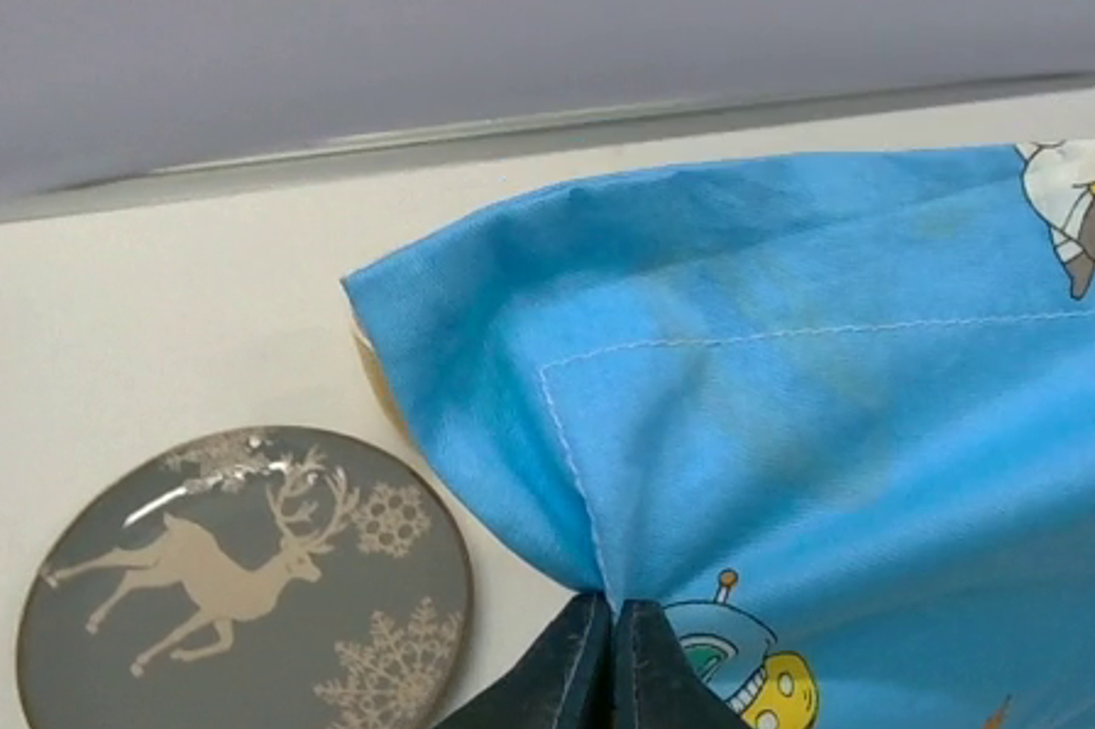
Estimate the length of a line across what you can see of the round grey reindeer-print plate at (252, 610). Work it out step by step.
Real size ≈ 21.2 cm
Edges: (28, 599), (470, 603)
Apparent size = √((470 - 28)² + (603 - 599)²) = 442 px
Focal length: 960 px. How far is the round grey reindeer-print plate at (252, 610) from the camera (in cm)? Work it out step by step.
Distance = focal length × real size / apparent size = 960 × 21.2 / 442 = 46.0 cm
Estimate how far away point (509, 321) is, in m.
0.141
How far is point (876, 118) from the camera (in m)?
0.737
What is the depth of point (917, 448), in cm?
15.1
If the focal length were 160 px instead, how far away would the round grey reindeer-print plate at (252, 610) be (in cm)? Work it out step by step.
Distance = focal length × real size / apparent size = 160 × 21.2 / 442 = 7.7 cm
